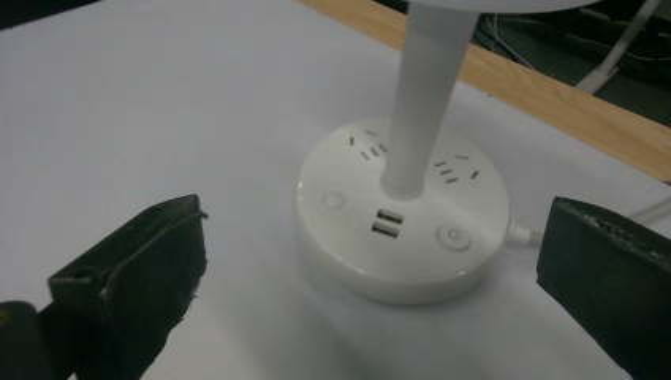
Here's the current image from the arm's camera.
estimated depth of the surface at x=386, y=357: 0.16 m
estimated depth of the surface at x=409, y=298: 0.16 m
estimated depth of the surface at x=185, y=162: 0.24 m
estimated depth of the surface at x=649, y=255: 0.06 m
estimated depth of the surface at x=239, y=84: 0.29 m
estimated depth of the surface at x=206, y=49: 0.33 m
